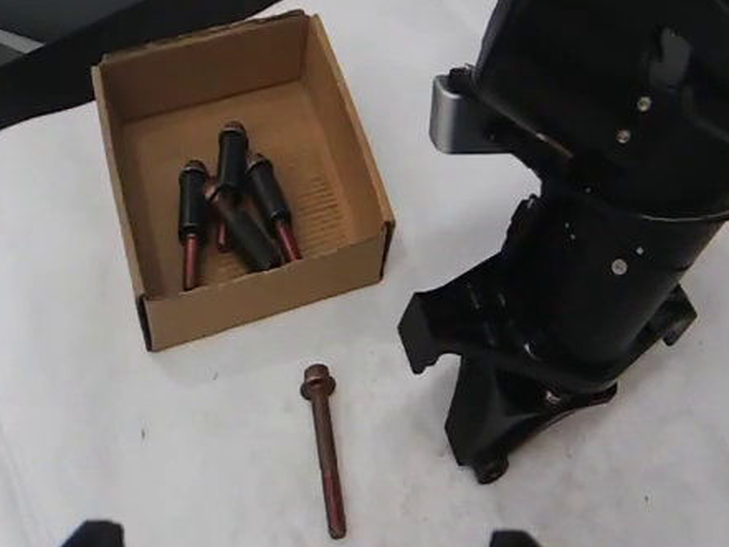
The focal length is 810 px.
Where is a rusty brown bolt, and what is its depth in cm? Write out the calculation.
Pixel: (324, 450)
Edge pixels: (315, 364), (329, 534)
Span in the image = √((329 − 315)² + (534 − 364)²) = 171 px
Actual span ≈ 8.0 cm
Distance = focal length × actual span / span in the image = 810 × 8.0 / 171 = 37.9 cm
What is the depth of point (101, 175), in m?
0.455
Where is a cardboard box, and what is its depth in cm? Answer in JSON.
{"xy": [359, 171], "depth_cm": 42.5}
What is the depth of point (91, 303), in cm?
41.6
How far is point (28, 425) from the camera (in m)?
0.389
